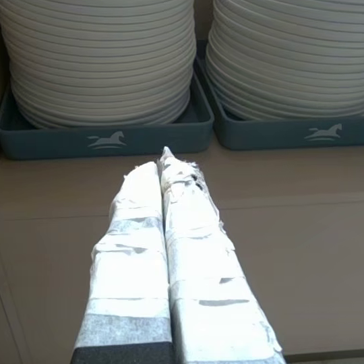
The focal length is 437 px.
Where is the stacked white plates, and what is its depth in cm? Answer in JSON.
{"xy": [95, 34], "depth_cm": 43.8}
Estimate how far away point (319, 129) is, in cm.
51.2
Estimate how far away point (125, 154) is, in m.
0.519
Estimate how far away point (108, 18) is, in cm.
43.0
